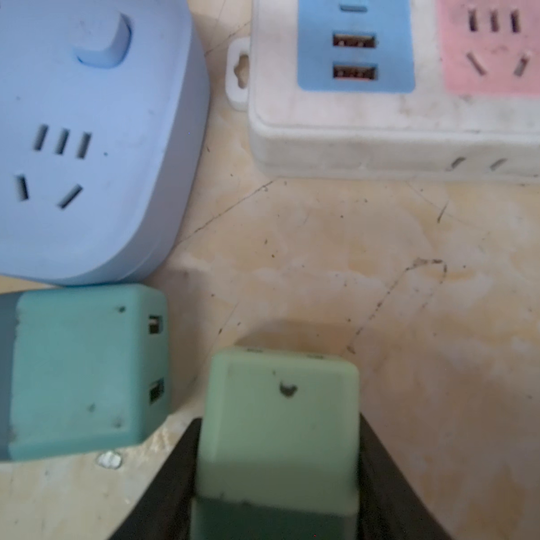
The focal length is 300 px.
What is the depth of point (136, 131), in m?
0.09
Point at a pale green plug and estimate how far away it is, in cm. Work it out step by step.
Pixel: (280, 449)
Edge pixels: (198, 443), (359, 443)
Size in pixels = 359 - 198 = 161 px
Physical size ~ 4.0 cm
Depth = focal length * physical size / size in pixels = 300 * 4.0 / 161 = 7.5 cm
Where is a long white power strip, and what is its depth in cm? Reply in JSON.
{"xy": [488, 131], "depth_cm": 8.6}
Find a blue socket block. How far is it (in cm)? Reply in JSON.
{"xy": [11, 135], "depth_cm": 8.4}
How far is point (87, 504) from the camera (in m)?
0.10
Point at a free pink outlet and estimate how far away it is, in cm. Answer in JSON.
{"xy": [500, 51], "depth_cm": 8.9}
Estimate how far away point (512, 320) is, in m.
0.10
